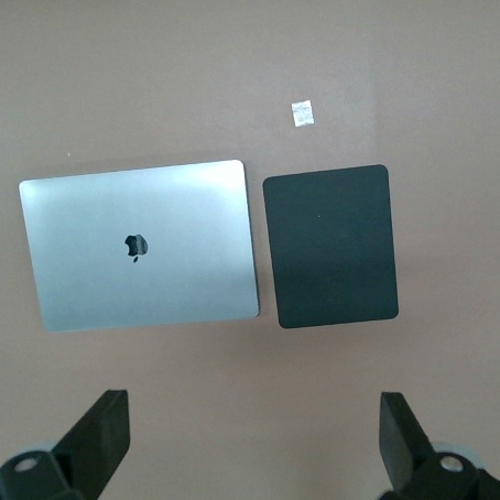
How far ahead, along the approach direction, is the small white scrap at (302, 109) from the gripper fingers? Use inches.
Projected onto the approach axis, the distance from the fingertips to the small white scrap at (302, 109) comes to 15.5 in.
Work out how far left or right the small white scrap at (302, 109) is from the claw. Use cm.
Centering the tool tip on the small white scrap at (302, 109) calls for a sideways translation of 3.5 cm right.
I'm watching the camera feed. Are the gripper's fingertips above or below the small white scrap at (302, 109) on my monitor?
In the image, the gripper's fingertips are below the small white scrap at (302, 109).
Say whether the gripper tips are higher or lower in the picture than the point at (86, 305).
The gripper tips are lower in the picture.
